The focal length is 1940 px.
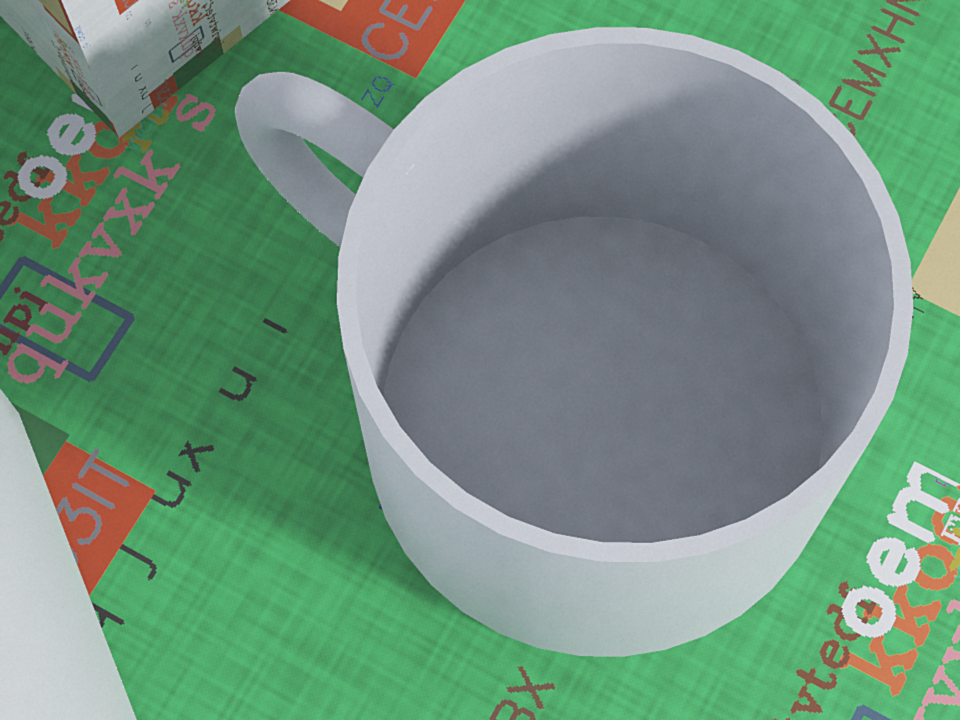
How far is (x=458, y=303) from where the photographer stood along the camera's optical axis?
38.4cm

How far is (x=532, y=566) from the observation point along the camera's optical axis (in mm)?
306

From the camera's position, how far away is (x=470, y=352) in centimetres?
38.1

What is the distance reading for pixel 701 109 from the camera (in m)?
0.339

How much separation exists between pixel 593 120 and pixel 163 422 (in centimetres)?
10.4

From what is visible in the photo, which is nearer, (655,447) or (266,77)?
(266,77)

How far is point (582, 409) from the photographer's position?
1.235ft

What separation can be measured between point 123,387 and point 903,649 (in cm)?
15.9

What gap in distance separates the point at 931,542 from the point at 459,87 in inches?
5.15

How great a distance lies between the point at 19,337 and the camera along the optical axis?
1.269 feet

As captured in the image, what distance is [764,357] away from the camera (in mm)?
380

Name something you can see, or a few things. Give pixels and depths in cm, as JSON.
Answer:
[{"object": "mug", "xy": [602, 323], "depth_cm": 38.2}]

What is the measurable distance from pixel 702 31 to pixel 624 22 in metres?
0.017

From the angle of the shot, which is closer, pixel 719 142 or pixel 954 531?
pixel 719 142

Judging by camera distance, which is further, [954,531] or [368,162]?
[954,531]

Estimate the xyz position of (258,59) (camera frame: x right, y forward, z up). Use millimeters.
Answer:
(-47, 407, 63)

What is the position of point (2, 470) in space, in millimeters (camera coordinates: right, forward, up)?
(-79, 320, -18)

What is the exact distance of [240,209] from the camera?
0.396 meters
